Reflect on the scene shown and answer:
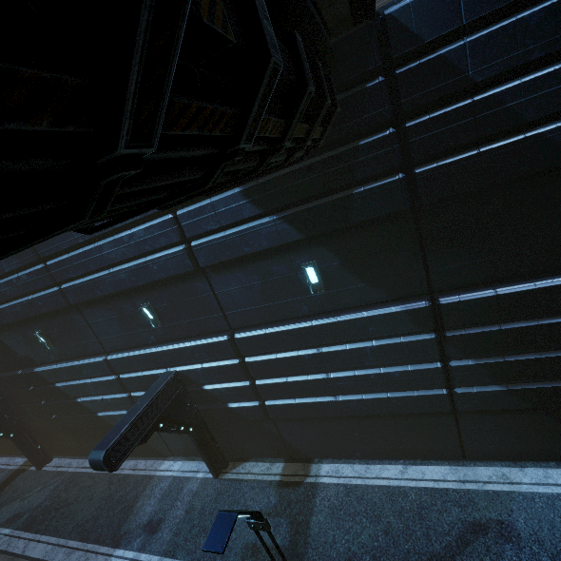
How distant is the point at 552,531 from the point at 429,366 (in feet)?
15.5

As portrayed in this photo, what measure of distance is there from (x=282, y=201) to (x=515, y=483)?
10.2 m

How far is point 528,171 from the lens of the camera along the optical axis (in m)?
5.92

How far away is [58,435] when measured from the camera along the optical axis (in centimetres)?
1636

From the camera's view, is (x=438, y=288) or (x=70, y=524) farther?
(x=70, y=524)

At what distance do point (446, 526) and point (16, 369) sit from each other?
1896 centimetres

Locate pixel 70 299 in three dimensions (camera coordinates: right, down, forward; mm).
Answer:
(-7664, 690, 11181)

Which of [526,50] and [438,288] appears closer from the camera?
[526,50]

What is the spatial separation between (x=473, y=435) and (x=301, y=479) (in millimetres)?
5911

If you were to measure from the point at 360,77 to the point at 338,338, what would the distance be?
6183 millimetres

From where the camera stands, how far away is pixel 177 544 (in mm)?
10170

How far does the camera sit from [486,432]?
8.75 metres

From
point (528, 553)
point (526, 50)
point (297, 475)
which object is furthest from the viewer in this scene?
point (297, 475)

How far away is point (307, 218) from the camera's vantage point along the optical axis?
7509 mm

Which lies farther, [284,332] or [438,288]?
[284,332]

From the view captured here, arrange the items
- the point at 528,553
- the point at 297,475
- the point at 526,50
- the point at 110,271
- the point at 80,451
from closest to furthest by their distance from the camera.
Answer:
the point at 526,50 → the point at 528,553 → the point at 110,271 → the point at 297,475 → the point at 80,451

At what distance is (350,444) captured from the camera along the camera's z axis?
10489mm

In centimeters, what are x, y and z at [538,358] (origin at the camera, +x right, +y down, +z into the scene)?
(627, 191, 728)

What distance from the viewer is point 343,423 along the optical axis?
10.2 metres

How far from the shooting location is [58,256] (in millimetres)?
10762

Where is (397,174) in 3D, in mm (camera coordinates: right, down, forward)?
(2546, -2285, 6637)

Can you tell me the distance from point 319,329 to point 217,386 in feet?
15.6

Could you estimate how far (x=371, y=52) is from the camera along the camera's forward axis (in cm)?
590
